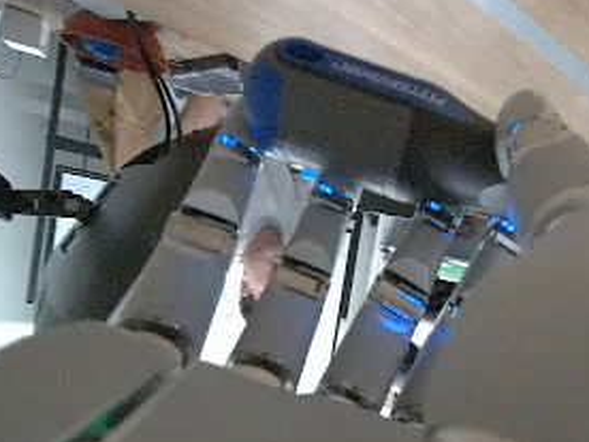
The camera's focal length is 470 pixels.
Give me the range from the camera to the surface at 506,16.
0.260 m
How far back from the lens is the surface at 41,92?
1.878 m
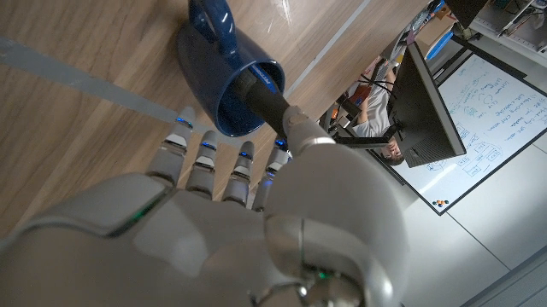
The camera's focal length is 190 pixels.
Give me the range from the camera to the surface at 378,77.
1.084 m
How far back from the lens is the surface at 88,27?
0.154 m
